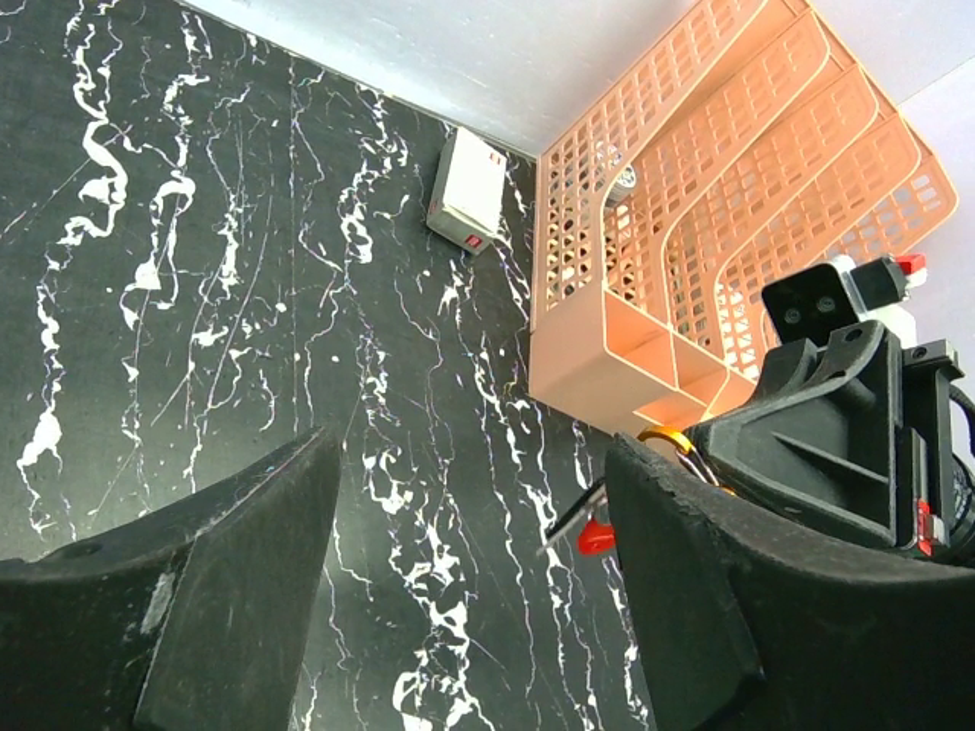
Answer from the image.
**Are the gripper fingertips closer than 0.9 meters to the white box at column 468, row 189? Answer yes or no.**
Yes

